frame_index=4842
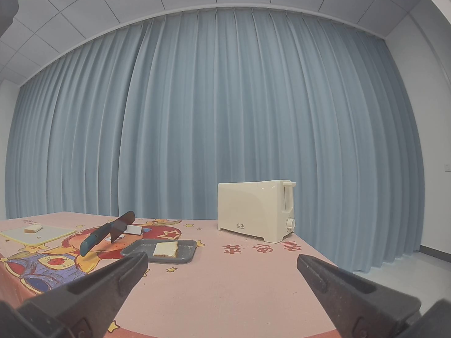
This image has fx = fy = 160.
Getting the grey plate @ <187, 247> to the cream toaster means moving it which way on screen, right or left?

right

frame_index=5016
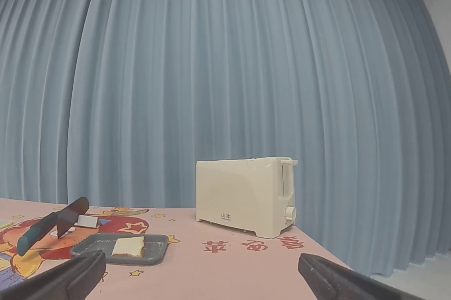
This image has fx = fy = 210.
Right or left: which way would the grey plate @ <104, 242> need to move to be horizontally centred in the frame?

right

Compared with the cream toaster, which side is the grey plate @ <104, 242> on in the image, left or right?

left

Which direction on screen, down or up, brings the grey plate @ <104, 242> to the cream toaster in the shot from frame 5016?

up

